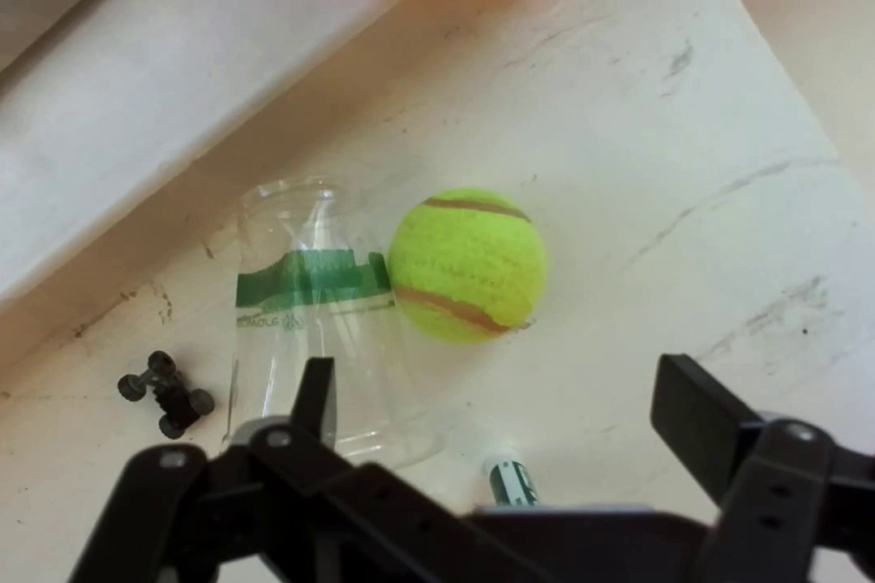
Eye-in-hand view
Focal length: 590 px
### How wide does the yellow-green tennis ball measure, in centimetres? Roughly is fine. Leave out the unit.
6

